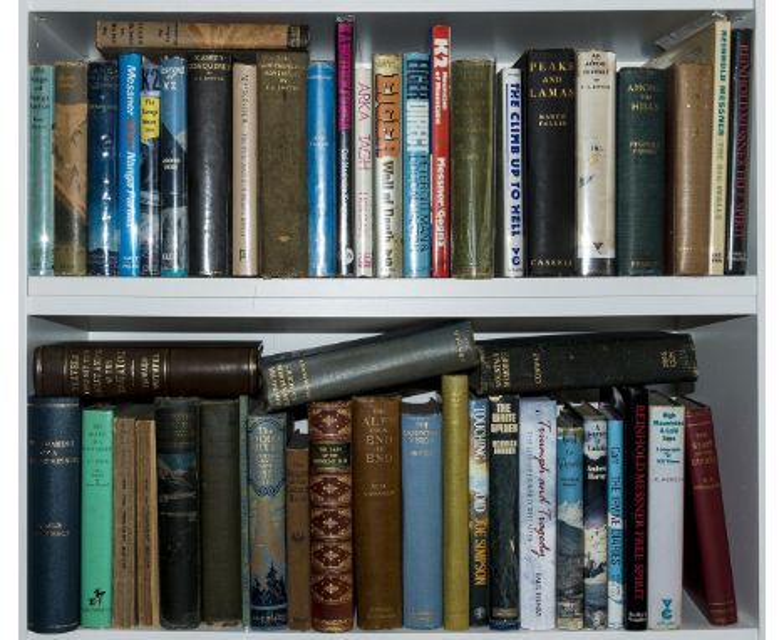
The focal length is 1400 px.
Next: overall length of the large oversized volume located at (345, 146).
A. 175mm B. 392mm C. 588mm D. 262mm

D. 262mm

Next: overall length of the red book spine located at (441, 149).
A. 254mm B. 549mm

A. 254mm

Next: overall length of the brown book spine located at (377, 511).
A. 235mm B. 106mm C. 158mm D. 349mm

A. 235mm

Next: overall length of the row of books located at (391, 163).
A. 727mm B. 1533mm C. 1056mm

A. 727mm

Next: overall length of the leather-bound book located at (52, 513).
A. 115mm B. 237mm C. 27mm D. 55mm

B. 237mm

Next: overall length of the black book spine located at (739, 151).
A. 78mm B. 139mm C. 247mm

C. 247mm

